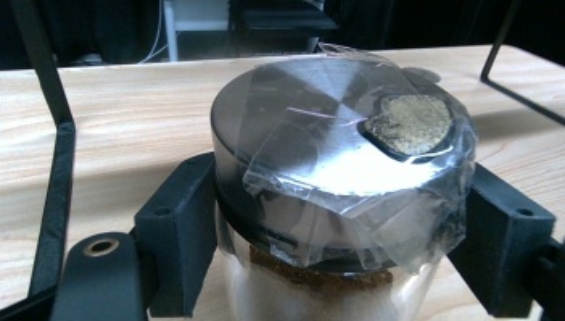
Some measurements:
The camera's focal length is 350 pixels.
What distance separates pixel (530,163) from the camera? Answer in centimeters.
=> 27.5 centimeters
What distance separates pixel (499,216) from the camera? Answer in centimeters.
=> 6.9 centimeters
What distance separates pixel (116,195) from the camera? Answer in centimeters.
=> 20.8 centimeters
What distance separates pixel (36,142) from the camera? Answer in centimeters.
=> 25.0 centimeters
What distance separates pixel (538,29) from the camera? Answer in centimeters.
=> 108.3 centimeters
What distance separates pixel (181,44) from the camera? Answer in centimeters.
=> 159.5 centimeters
